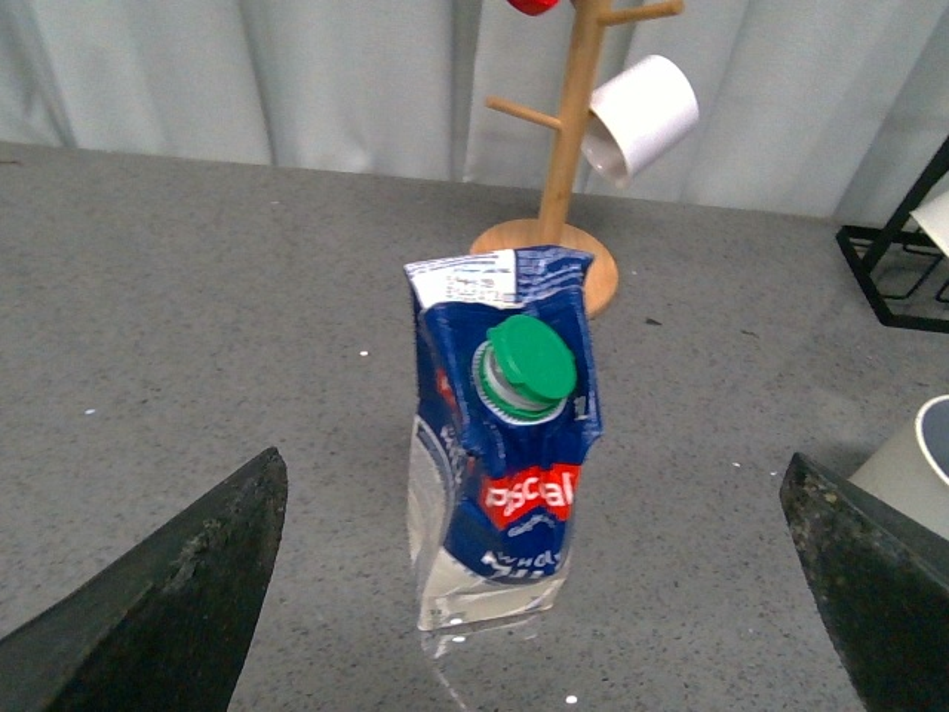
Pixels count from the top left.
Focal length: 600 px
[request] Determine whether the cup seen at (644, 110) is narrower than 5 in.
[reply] Yes.
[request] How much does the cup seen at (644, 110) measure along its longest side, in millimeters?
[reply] 93 mm.
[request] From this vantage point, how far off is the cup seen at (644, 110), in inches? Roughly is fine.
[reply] 16 in.
